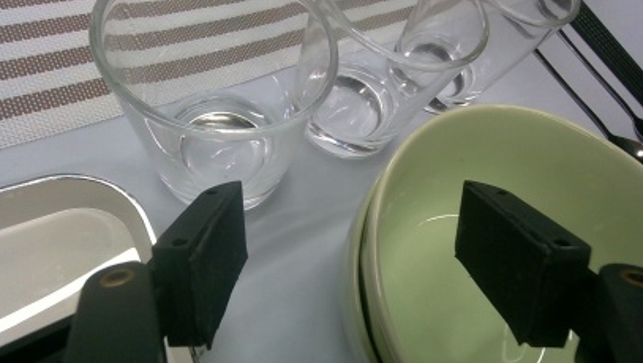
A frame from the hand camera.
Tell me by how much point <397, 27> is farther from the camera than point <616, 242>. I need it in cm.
11.8
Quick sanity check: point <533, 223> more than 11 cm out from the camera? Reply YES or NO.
NO.
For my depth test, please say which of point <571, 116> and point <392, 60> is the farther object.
point <571, 116>
